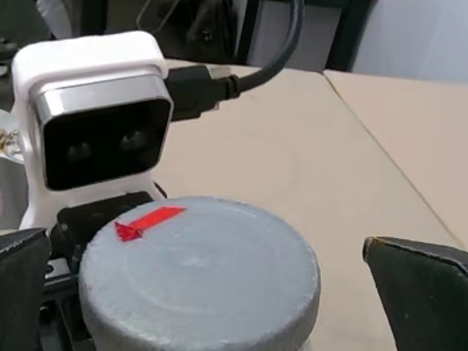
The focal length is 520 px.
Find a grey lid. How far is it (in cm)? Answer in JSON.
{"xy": [199, 303], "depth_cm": 9.5}
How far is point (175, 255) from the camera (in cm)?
10.5
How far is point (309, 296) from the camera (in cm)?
9.7
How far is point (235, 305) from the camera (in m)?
0.095
